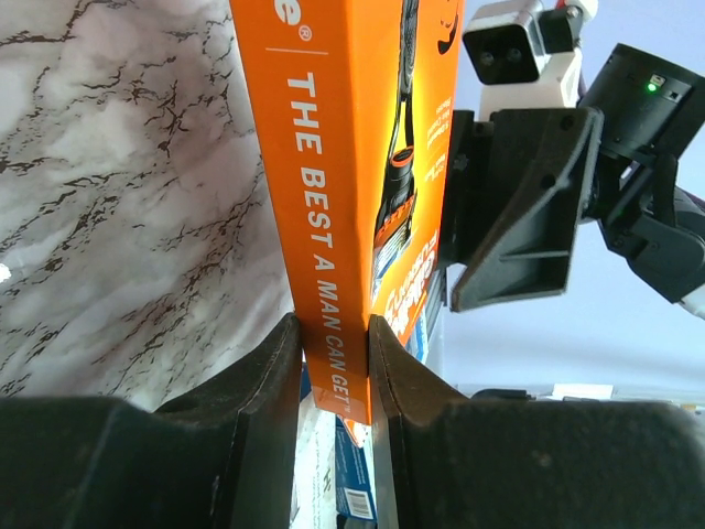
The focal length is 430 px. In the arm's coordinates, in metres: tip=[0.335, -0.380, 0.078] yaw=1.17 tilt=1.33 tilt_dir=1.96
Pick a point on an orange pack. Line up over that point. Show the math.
Orange pack: pixel (350, 77)
Spot straight below the gripper: (196, 312)
Gap right in the picture ≈ -0.055 m (measured parallel to the ground, though from here the point appears right of the landing spot)
Gap up in the picture ≈ 0.063 m
Picture right, in the arm's axes = (cos(yaw), sin(yaw)) = (cos(1.17), sin(1.17)) = (0.390, 0.921)
Picture up, in the arm's axes = (-sin(yaw), cos(yaw)) = (-0.921, 0.390)
Move = gap right × picture right + gap up × picture up = -0.055 × (0.390, 0.921) + 0.063 × (-0.921, 0.390) = (-0.079, -0.026) m
New position = tip + move = (0.335, -0.380) + (-0.079, -0.026) = (0.256, -0.406) m
Distance to move = √((-0.079)² + (-0.026)²) = 0.083 m
Already lined up (within 0.02 m)? 0.083 ≥ 0.02, so no
